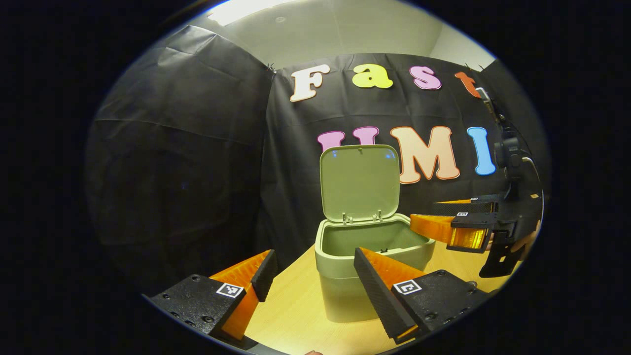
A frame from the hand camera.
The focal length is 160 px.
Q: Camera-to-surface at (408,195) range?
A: 65.5 cm.
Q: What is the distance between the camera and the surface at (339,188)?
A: 35.6 cm.
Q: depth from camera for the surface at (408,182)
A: 64.7 cm.
